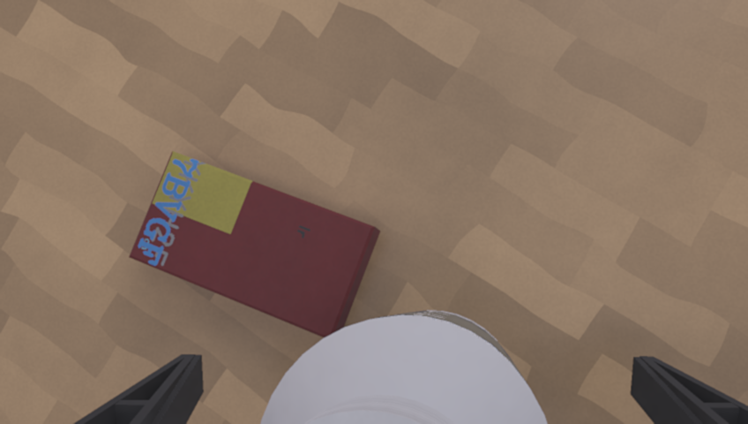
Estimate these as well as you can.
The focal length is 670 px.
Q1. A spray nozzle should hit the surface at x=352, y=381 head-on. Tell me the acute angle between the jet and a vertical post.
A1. 64°.

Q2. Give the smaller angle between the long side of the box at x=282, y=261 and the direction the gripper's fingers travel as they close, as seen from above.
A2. 21°.

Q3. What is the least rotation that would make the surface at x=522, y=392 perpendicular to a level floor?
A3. 26°.

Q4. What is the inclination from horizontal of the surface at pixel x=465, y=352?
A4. 64°.

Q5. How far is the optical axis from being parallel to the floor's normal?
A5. 11°.

